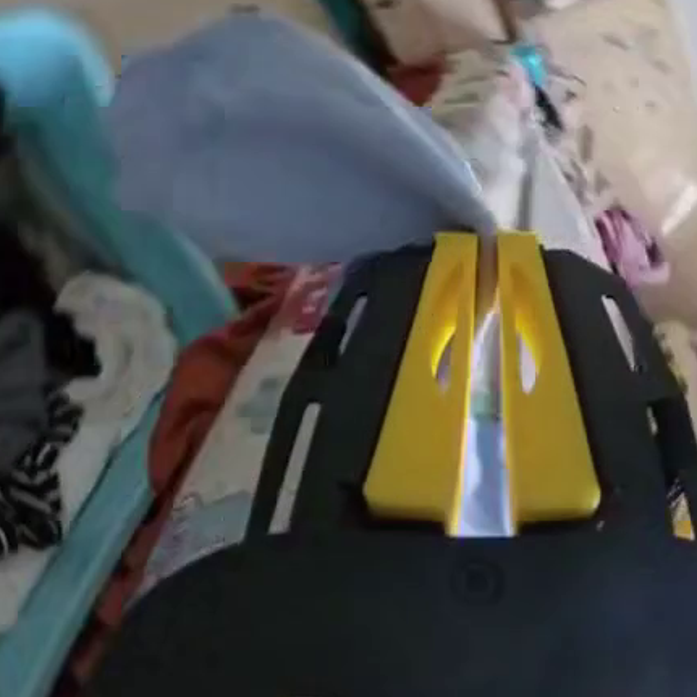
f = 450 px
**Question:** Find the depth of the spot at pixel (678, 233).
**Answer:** Roughly 205.4 cm.

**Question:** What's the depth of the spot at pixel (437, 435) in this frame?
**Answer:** Looks like 7.6 cm.

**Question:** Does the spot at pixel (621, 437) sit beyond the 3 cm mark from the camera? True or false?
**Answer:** True

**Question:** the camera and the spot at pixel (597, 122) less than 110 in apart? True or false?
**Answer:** True

